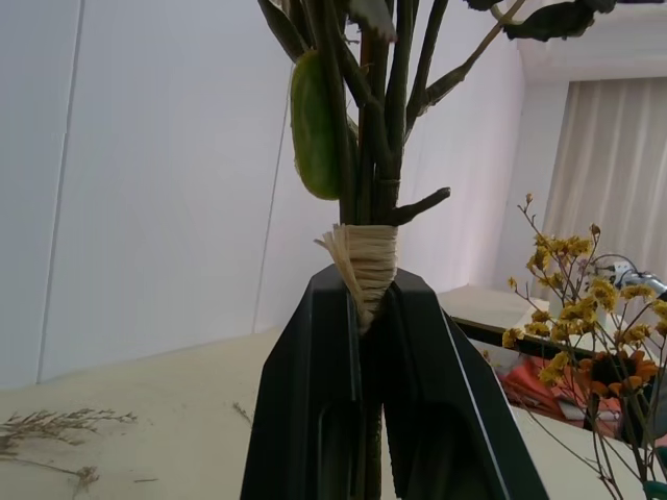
[request] Tell me the distance between the camera and the straw binding located at (361, 255). Measure in cm.
[reply] approximately 8.0 cm
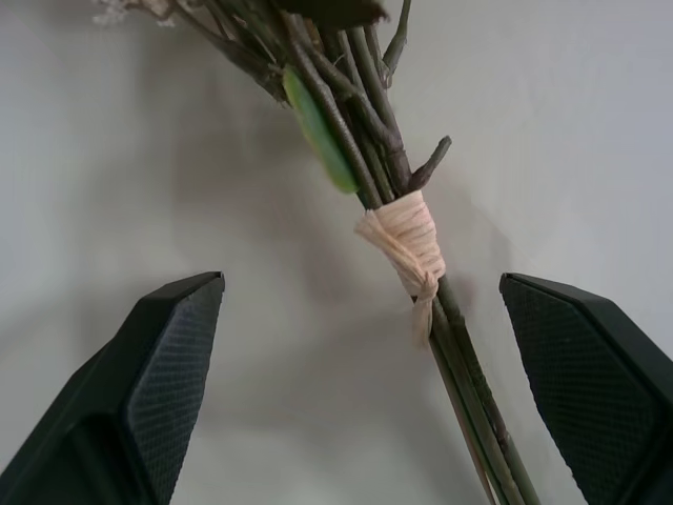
[request] Tell me the distance between the camera and pixel (376, 424). Measure in cm.
[reply] approximately 10.3 cm
